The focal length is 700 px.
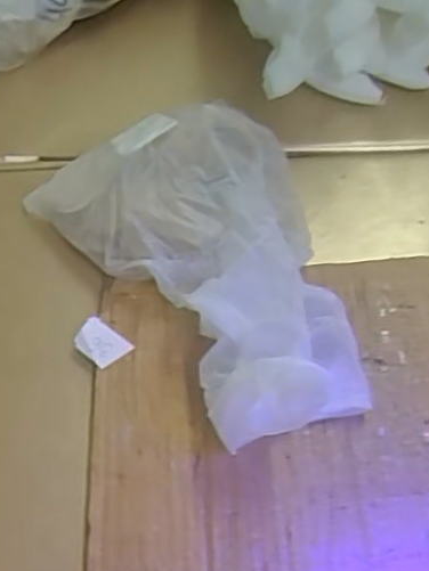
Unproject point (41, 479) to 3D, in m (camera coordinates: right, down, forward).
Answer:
(-0.087, 0.097, 0.353)

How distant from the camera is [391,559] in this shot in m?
0.338

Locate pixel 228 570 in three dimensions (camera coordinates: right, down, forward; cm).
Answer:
(0.7, 13.4, 33.3)

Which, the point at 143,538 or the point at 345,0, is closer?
the point at 143,538

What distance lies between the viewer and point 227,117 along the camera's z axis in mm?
441

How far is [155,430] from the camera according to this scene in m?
0.364

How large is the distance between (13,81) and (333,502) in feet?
1.201

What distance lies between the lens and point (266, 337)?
346mm

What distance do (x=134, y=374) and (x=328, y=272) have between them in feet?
0.430

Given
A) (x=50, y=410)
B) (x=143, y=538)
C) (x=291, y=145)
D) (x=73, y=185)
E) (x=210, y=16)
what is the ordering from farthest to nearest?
(x=210, y=16) > (x=291, y=145) > (x=73, y=185) > (x=50, y=410) > (x=143, y=538)

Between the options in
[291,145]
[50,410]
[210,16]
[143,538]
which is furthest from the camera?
[210,16]

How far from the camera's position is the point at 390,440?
0.368m

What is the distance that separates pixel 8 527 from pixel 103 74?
331mm

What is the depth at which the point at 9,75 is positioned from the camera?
0.511 m

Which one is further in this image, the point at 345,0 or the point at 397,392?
the point at 345,0

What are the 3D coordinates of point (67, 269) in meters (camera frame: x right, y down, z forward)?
(-0.088, -0.010, 0.420)

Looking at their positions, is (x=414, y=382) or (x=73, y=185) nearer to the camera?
(x=414, y=382)

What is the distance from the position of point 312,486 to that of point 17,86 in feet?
1.149

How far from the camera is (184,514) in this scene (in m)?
0.345

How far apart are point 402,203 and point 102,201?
0.194 m

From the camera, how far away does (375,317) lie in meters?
0.402

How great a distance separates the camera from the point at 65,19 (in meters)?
0.513

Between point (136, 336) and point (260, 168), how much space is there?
0.439 feet
